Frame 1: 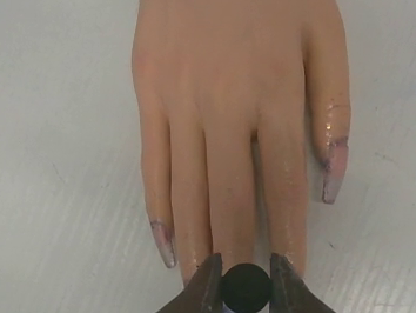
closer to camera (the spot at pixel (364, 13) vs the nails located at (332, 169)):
The nails located at (332, 169)
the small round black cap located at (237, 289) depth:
124 millimeters
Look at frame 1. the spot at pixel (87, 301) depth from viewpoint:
195 millimeters
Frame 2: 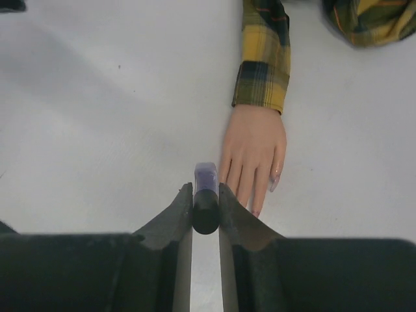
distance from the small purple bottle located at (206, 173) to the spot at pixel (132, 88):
251 millimeters
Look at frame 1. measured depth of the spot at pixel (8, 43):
227 millimeters
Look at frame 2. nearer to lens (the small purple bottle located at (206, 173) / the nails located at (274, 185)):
The small purple bottle
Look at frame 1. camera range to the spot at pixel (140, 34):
192 millimeters
